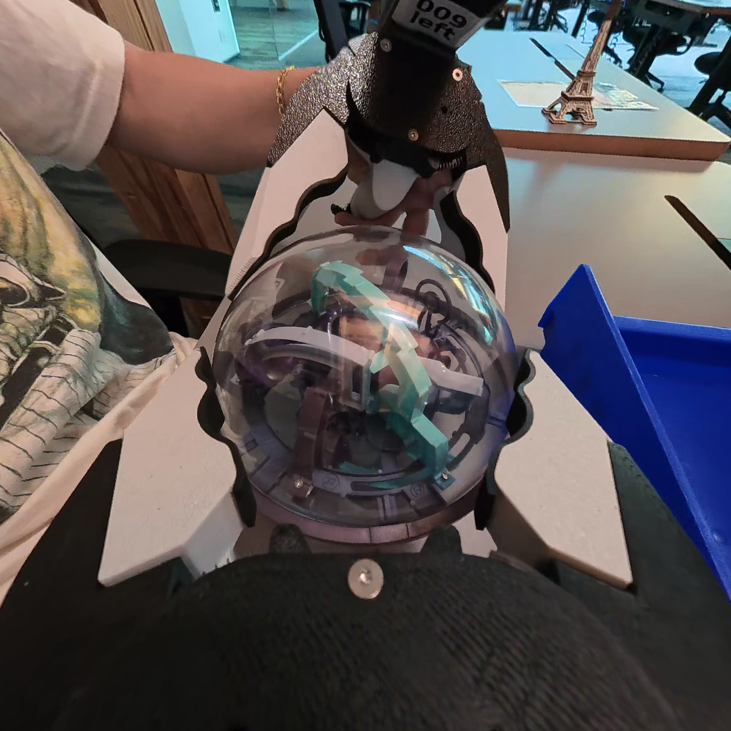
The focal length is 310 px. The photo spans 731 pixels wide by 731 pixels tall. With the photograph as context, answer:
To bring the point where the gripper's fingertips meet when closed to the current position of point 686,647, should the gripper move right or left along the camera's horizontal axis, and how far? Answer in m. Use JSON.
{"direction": "right", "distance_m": 0.048}

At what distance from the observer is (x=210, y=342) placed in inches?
11.46

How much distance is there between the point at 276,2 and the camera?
4.034m

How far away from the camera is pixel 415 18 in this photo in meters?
0.145

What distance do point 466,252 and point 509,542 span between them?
0.169 metres

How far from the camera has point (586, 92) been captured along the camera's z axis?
0.575 m

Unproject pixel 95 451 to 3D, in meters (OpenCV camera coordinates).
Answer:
(-0.216, 0.069, 0.245)

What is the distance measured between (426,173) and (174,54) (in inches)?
11.06

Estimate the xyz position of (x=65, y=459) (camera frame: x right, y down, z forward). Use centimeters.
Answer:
(-22.8, 7.2, 23.3)

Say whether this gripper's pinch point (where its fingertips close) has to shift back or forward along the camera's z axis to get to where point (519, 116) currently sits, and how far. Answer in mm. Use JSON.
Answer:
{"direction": "forward", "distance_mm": 467}

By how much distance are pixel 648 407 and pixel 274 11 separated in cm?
633.8

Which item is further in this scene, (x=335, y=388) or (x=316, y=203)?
(x=316, y=203)

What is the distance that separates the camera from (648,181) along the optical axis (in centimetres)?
50.9

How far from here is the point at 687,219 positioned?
439 millimetres

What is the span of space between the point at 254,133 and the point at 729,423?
465 mm

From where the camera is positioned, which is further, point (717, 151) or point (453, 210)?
point (717, 151)

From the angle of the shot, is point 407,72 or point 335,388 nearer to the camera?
point 335,388

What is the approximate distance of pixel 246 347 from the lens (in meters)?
0.118

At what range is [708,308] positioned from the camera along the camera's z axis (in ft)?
1.080

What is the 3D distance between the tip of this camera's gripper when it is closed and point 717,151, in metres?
0.841

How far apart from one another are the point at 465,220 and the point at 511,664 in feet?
0.612

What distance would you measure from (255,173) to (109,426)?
96.38 inches

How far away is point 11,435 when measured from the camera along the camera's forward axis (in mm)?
214

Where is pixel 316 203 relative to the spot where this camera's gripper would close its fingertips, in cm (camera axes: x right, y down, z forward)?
(-7.1, -22.1, 29.3)

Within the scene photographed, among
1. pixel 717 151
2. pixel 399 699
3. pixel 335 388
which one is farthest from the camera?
pixel 717 151

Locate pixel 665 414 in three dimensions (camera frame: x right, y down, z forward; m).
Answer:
(0.246, 0.040, 0.252)

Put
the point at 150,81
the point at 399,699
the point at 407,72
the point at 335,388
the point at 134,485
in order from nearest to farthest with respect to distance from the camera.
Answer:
1. the point at 399,699
2. the point at 134,485
3. the point at 335,388
4. the point at 407,72
5. the point at 150,81
